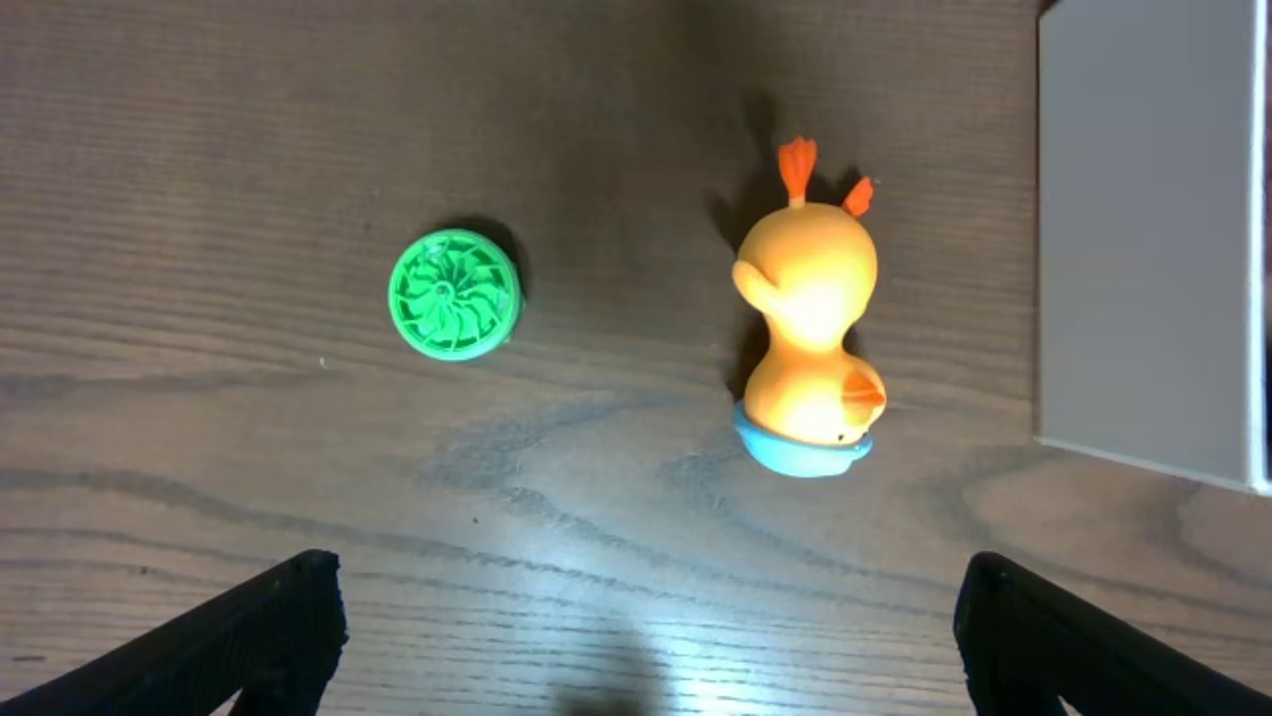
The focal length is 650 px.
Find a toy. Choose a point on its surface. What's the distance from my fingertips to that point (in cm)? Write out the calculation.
Where the fingertips would meet: pixel (635, 588), depth ≈ 9.5 cm
Toy: pixel (805, 269), depth ≈ 23.3 cm
Ahead = object depth - fingertip depth = 23.3 - 9.5 = 13.8 cm
Right of the fingertips ≈ 6.0 cm
Down from the fingertips ≈ -6.6 cm
Distance = √(ahead² + right² + down²) = √(13.8² + 6.0² + (-6.6)²) = 16.4 cm
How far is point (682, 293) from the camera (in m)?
0.280
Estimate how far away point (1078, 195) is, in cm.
25.2
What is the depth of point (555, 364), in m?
0.280
